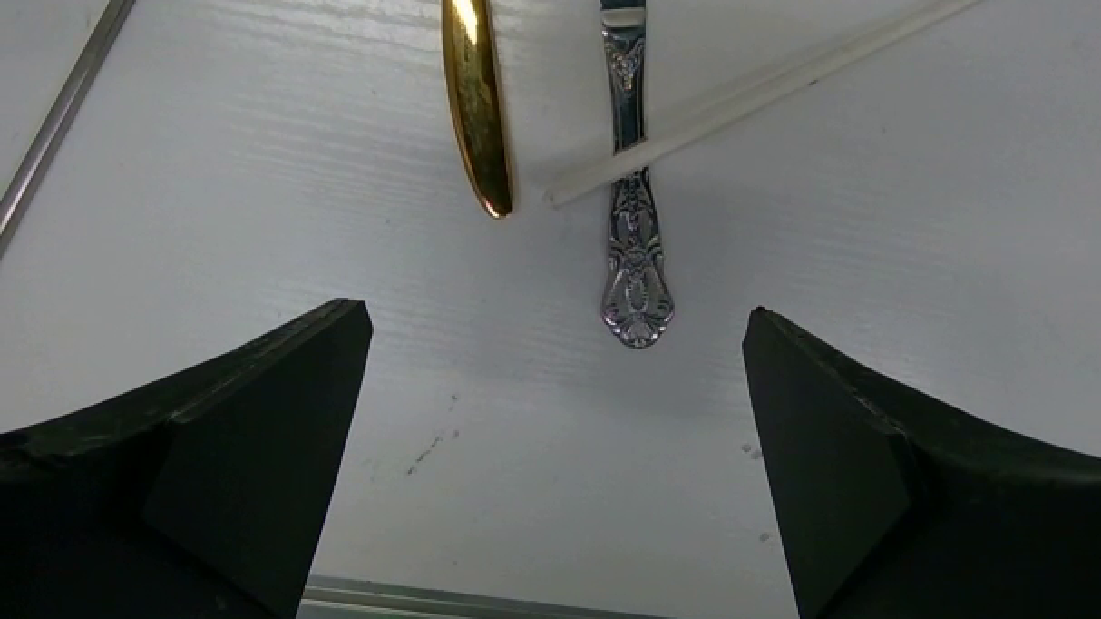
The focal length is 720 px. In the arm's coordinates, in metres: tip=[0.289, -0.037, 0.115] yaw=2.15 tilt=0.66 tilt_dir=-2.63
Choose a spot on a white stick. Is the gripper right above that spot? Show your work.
White stick: at (739, 98)
Where the gripper would land: (551, 221)
Error right in the picture ~ 0.065 m
Error up in the picture ~ 0.042 m
Picture right, in the arm's axes = (cos(yaw), sin(yaw)) = (cos(2.15), sin(2.15)) = (-0.547, 0.837)
Picture up, in the arm's axes = (-sin(yaw), cos(yaw)) = (-0.837, -0.547)
Move = error right * picture right + error up * picture up = 0.065 * (-0.547, 0.837) + 0.042 * (-0.837, -0.547) = (-0.071, 0.031) m
Goal = tip + move = (0.289, -0.037) + (-0.071, 0.031) = (0.218, -0.006) m
Length of the move = sqrt((-0.071)**2 + 0.031**2) = 0.077 m
Lined up (within 0.02 m)? 0.077 >= 0.02, so no
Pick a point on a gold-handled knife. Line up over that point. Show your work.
Gold-handled knife: at (477, 80)
Where the gripper would land: (551, 221)
Error right in the picture ~ -0.023 m
Error up in the picture ~ 0.049 m
Picture right, in the arm's axes = (cos(yaw), sin(yaw)) = (cos(2.15), sin(2.15)) = (-0.547, 0.837)
Picture up, in the arm's axes = (-sin(yaw), cos(yaw)) = (-0.837, -0.547)
Move = error right * picture right + error up * picture up = -0.023 * (-0.547, 0.837) + 0.049 * (-0.837, -0.547) = (-0.028, -0.046) m
Goal = tip + move = (0.289, -0.037) + (-0.028, -0.046) = (0.261, -0.083) m
Length of the move = sqrt((-0.028)**2 + (-0.046)**2) = 0.054 m
Lined up already (within 0.02 m)? 0.054 >= 0.02, so no
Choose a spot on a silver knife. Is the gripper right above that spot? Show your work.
Silver knife: at (639, 304)
Where the gripper would land: (551, 221)
Error right in the picture ~ 0.032 m
Error up in the picture ~ -0.031 m
Picture right, in the arm's axes = (cos(yaw), sin(yaw)) = (cos(2.15), sin(2.15)) = (-0.547, 0.837)
Picture up, in the arm's axes = (-sin(yaw), cos(yaw)) = (-0.837, -0.547)
Move = error right * picture right + error up * picture up = 0.032 * (-0.547, 0.837) + (-0.031) * (-0.837, -0.547) = (0.008, 0.044) m
Goal = tip + move = (0.289, -0.037) + (0.008, 0.044) = (0.297, 0.007) m
Length of the move = sqrt(0.008**2 + 0.044**2) = 0.045 m
Lined up (within 0.02 m)? 0.045 >= 0.02, so no
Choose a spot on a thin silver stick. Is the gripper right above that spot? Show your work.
Thin silver stick: at (29, 173)
Where the gripper would land: (551, 221)
Error right in the picture ~ -0.179 m
Error up in the picture ~ 0.018 m
Picture right, in the arm's axes = (cos(yaw), sin(yaw)) = (cos(2.15), sin(2.15)) = (-0.547, 0.837)
Picture up, in the arm's axes = (-sin(yaw), cos(yaw)) = (-0.837, -0.547)
Move = error right * picture right + error up * picture up = -0.179 * (-0.547, 0.837) + 0.018 * (-0.837, -0.547) = (0.083, -0.160) m
Goal = tip + move = (0.289, -0.037) + (0.083, -0.160) = (0.372, -0.197) m
Length of the move = sqrt(0.083**2 + (-0.160)**2) = 0.180 m
Lined up (within 0.02 m)? 0.180 >= 0.02, so no
